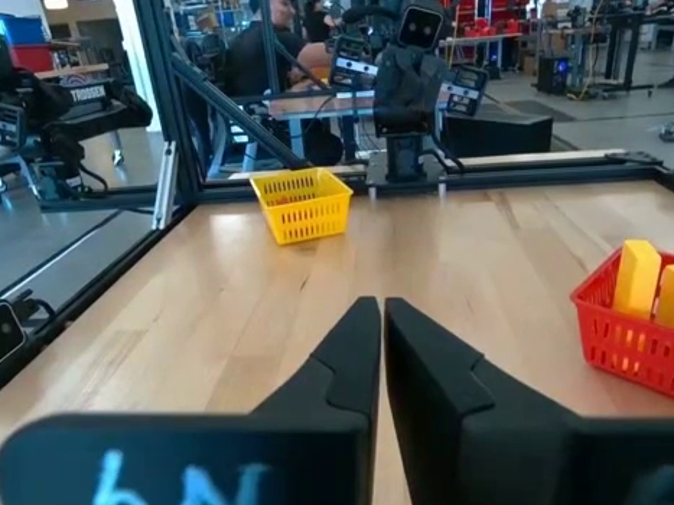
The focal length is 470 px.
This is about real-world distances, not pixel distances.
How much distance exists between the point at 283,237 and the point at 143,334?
0.213m

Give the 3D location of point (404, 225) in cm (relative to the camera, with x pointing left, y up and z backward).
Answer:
(-8.8, 3.5, -61.2)

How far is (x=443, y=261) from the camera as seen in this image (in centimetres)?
51.2

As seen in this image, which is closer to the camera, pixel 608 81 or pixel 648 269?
pixel 648 269

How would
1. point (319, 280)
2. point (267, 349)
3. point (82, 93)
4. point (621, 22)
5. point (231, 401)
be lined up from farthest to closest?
point (621, 22) > point (82, 93) > point (319, 280) > point (267, 349) > point (231, 401)

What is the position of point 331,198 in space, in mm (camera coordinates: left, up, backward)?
(7, 66, -575)

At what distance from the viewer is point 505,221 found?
59.7cm

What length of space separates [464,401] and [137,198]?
0.815 metres

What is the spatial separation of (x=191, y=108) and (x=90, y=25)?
13.365 feet

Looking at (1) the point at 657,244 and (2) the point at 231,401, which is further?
(1) the point at 657,244

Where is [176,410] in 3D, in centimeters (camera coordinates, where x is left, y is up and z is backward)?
(11.5, -11.4, -33.4)

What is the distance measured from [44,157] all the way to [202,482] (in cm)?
88.2

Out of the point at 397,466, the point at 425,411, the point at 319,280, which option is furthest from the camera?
the point at 319,280

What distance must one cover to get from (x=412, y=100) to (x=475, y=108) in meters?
0.106

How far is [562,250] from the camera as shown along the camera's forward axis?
51.2 cm

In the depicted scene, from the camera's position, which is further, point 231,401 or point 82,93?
point 82,93

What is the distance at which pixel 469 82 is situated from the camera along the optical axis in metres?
0.572

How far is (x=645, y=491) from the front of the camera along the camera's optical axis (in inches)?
1.42

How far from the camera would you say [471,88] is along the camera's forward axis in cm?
57.5

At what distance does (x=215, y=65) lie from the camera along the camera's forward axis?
6.205ft

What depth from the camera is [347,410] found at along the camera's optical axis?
0.061m

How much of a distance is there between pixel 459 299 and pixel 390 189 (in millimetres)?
319

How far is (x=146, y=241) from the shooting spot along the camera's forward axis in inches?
25.10
